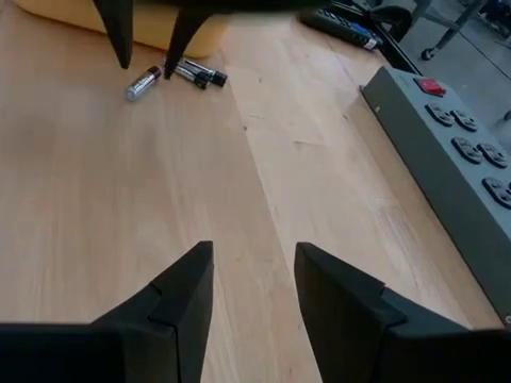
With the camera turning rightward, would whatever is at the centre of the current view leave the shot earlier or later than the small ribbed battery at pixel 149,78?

later

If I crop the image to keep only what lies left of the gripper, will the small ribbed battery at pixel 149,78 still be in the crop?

yes

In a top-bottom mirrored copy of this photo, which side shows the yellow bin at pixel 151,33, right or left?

left

